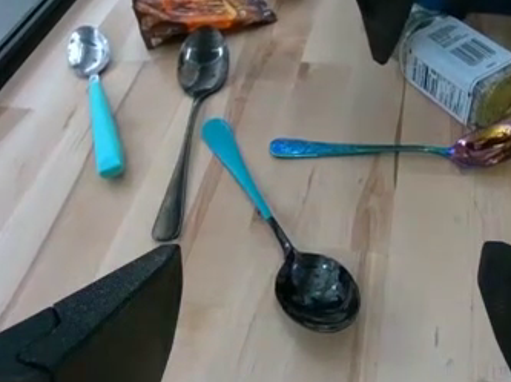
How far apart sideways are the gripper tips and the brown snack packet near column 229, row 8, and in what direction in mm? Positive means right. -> -66
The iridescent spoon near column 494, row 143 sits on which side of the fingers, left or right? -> right
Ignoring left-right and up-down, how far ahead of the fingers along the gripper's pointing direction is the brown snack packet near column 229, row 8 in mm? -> 397
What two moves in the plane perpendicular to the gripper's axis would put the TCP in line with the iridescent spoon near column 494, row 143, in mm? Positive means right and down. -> [121, 32]
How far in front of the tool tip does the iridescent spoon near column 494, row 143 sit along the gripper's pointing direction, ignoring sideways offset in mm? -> 207
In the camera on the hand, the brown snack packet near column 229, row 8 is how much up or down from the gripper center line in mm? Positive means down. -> -45
